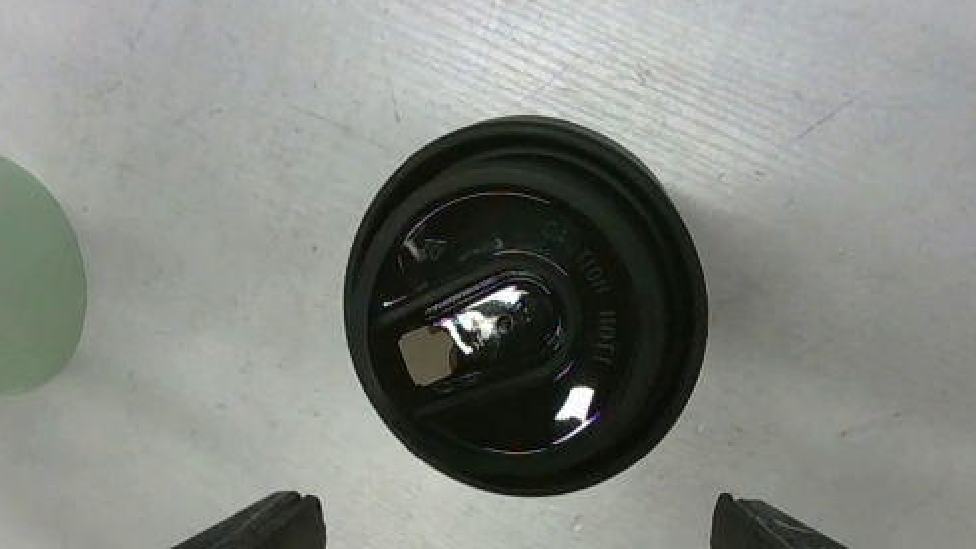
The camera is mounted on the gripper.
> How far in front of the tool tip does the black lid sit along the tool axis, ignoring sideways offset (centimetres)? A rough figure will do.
About 4 cm, forward only.
